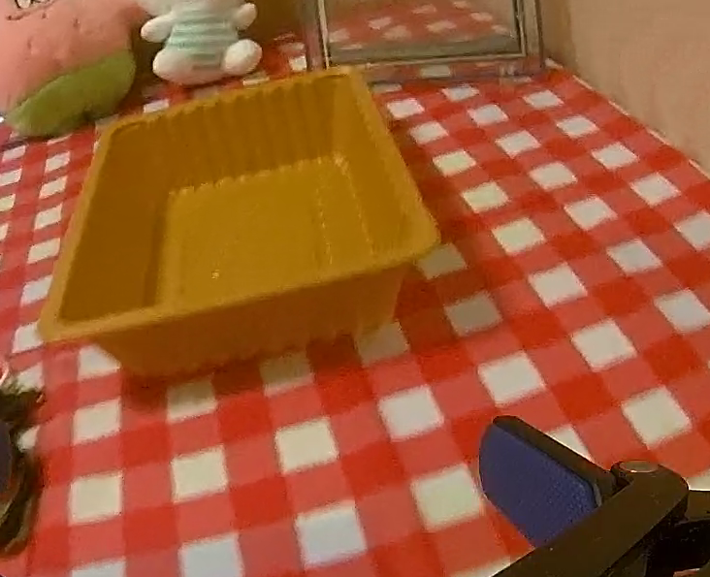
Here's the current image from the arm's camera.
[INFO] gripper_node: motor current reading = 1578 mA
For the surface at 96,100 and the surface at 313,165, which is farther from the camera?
surface at 96,100

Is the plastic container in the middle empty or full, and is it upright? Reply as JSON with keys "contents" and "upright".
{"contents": "empty", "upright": true}

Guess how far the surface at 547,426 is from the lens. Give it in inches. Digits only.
13.0

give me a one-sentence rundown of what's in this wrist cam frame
An empty yellow-orange plastic tray sits on a red and white checked cloth, with soft toys and a clear-framed object behind it and a gripper finger with a blue pad at the lower right.

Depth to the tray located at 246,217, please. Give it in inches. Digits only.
20.3

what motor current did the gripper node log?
The gripper node logged a motor current of 1578 mA.

